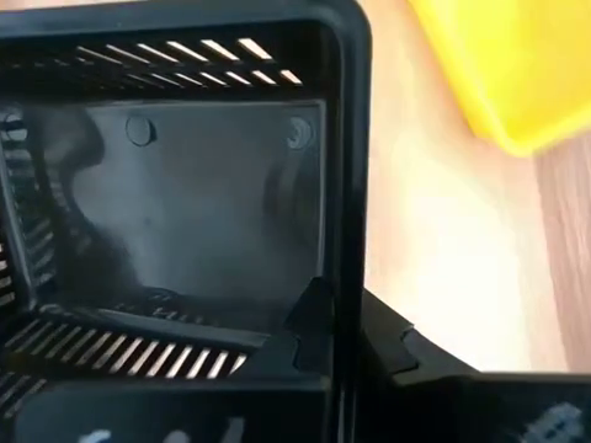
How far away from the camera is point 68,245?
0.211 metres

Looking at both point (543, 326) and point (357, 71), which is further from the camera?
point (543, 326)

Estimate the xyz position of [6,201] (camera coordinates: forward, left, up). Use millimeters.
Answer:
(207, 151, 11)

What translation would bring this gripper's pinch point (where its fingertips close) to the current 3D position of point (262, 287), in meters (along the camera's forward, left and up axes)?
(0.081, 0.027, -0.012)

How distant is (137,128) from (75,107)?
0.110ft

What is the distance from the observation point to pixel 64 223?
207mm

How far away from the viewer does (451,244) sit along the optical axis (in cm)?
23.7

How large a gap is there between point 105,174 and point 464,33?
0.210 meters

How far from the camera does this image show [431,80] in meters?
0.232

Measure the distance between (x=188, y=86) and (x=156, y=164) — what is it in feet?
0.145

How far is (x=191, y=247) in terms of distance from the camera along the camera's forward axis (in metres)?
0.194

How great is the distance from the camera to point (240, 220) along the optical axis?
0.604 feet

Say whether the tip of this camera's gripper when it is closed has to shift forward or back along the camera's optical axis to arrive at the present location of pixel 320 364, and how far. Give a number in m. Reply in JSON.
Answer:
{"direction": "back", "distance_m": 0.048}

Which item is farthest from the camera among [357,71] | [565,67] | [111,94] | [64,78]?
[565,67]

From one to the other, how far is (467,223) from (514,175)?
0.038m

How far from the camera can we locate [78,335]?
205 millimetres

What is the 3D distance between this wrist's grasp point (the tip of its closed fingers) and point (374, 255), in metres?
0.138

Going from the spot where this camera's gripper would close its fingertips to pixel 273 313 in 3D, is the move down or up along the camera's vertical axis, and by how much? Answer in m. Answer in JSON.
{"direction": "down", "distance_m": 0.025}

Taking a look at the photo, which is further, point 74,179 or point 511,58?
point 511,58

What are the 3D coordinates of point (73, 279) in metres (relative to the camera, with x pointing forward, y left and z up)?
(0.216, 0.121, -0.032)

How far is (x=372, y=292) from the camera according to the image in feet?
0.798

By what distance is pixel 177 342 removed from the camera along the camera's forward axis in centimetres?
20.1

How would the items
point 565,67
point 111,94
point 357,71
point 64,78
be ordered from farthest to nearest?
point 565,67
point 111,94
point 64,78
point 357,71

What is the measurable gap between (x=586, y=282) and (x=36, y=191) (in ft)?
1.021

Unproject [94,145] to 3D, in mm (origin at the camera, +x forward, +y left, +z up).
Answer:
(191, 96, 36)

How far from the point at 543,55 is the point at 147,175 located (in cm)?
22.6

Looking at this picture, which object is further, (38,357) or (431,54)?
(431,54)
